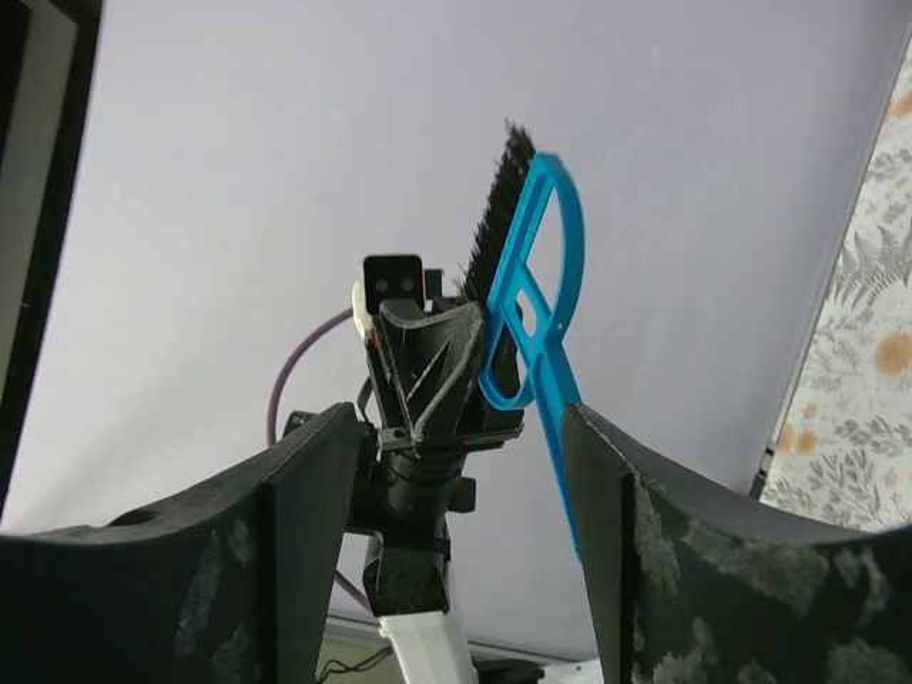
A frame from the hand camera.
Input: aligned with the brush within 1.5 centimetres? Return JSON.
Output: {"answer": false}
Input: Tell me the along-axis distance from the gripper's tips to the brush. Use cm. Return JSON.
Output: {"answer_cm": 11.0}
